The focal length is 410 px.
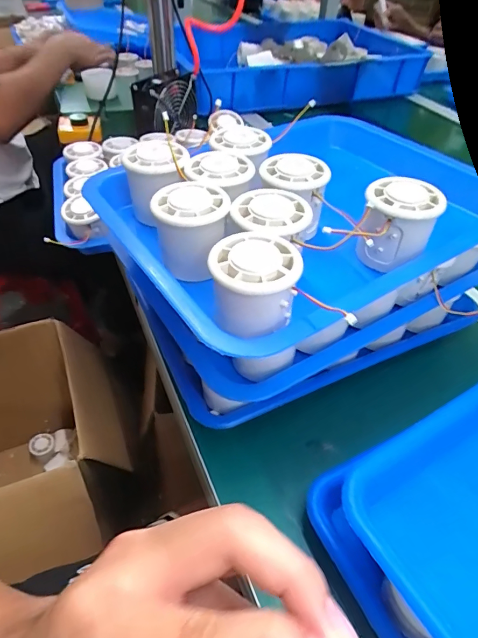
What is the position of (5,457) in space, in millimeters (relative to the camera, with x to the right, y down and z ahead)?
(-616, 365, 1091)

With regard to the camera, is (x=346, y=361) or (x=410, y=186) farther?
(x=346, y=361)

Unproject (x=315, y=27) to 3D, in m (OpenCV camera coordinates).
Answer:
(0.242, -0.926, 1.318)

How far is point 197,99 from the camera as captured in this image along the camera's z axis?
0.812 meters

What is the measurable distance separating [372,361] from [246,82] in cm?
75.1

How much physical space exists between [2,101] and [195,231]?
2.307 feet

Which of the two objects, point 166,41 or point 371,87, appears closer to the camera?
point 166,41

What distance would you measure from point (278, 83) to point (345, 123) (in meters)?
0.524

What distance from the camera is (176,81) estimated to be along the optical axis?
0.737m

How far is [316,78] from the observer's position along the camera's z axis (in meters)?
0.953

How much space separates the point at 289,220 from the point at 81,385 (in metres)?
0.906

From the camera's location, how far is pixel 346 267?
0.334 m

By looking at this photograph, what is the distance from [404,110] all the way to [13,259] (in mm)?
1060

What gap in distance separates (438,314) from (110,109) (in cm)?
70.5

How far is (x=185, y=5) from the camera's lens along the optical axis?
853mm

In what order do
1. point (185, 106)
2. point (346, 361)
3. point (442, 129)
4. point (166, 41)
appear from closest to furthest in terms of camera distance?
1. point (346, 361)
2. point (185, 106)
3. point (166, 41)
4. point (442, 129)

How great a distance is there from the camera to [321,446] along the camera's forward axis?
14.27 inches

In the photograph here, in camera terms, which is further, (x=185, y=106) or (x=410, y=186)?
(x=185, y=106)

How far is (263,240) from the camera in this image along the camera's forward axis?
26.8cm

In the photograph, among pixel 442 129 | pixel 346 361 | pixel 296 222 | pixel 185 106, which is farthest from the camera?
pixel 442 129

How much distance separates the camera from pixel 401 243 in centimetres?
31.4

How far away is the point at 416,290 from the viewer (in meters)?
0.378

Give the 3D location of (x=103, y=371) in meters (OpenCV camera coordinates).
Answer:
(-0.352, 0.136, 1.076)
